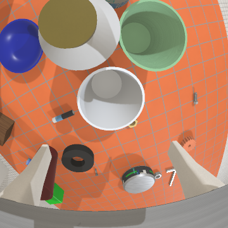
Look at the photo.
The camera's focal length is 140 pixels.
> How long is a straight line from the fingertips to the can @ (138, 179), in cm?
Approx. 24.5 centimeters
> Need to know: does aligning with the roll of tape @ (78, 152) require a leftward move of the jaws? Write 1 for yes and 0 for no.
1
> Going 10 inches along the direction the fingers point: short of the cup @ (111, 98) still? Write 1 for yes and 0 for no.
0
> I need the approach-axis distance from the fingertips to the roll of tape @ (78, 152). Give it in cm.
Approx. 12.7 centimeters
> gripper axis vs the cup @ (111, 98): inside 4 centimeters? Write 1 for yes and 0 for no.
1
